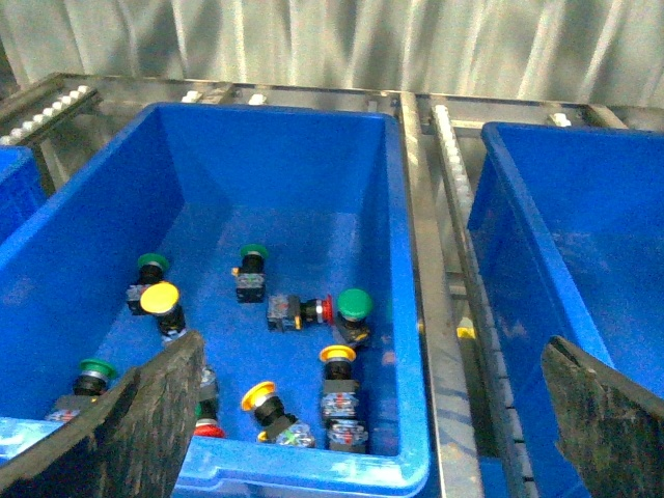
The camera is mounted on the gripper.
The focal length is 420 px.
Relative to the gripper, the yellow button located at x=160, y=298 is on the left.
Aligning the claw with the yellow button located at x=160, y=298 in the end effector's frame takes 19.0 centimeters to the left and 19.0 centimeters down.
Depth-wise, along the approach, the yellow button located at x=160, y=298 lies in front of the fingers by 28.0 centimeters.
